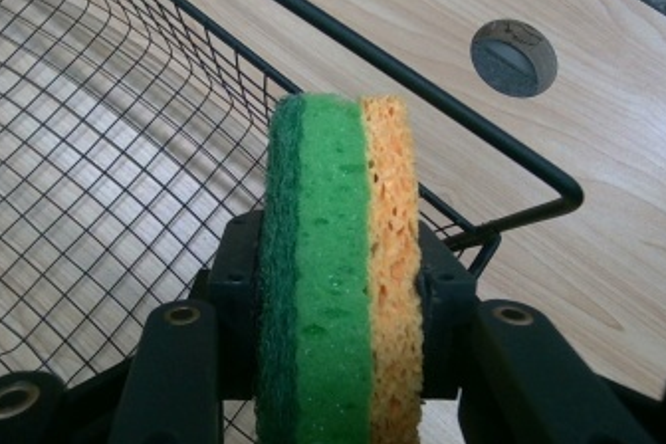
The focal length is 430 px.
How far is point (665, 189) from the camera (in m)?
0.223
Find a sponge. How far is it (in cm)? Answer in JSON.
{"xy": [337, 401], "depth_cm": 6.6}
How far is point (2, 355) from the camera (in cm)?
17.7
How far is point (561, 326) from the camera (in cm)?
20.1
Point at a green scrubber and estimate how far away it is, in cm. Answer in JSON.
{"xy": [314, 371], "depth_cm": 6.7}
